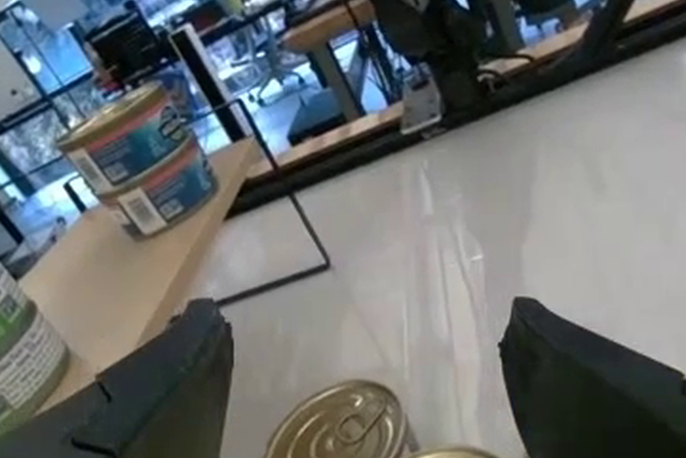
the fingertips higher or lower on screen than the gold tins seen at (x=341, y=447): higher
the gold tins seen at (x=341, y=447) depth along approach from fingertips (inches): 7
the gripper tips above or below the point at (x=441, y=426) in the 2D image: above
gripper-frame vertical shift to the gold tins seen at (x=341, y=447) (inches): down by 7
